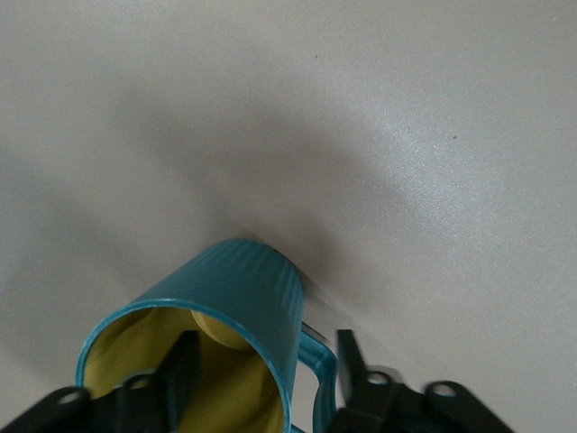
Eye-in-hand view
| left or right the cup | left |
